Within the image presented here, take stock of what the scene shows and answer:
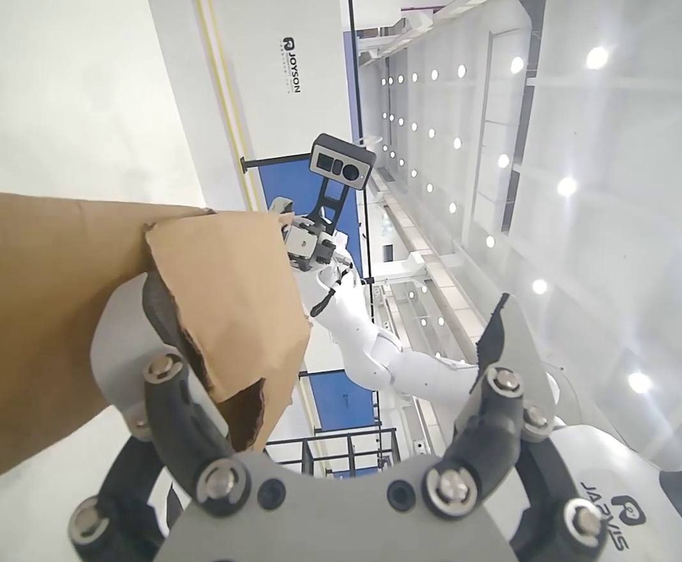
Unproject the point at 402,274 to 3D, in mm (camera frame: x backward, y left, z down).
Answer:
(-7184, -1435, -150)

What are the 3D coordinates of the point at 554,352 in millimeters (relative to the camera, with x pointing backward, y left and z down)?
(-4925, -3532, 1185)

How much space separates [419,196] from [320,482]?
8342mm

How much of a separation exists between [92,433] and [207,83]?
8.995 ft

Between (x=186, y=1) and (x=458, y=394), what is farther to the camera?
(x=186, y=1)

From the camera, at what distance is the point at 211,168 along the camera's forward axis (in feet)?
7.237

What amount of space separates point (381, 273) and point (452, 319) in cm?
191.0

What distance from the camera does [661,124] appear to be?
3.080 metres

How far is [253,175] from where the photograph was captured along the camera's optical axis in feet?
9.957

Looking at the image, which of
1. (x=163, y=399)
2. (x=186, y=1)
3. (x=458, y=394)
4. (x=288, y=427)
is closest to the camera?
(x=163, y=399)

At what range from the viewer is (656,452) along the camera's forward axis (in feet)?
11.929

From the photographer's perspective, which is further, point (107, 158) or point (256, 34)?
point (256, 34)

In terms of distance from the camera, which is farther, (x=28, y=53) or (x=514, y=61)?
(x=514, y=61)

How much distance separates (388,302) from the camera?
7317 millimetres

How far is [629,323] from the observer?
379.0cm

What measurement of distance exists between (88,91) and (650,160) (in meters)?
4.982

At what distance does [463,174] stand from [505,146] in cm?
110.0

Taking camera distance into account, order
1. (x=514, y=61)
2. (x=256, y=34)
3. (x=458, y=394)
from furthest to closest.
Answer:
(x=514, y=61) > (x=256, y=34) > (x=458, y=394)

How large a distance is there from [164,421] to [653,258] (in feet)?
16.571

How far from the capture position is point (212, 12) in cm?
231.2

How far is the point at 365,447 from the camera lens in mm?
3326

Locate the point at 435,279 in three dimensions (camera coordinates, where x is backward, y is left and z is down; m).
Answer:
(-6.862, -2.133, -0.029)

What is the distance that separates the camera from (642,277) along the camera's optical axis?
3.570m
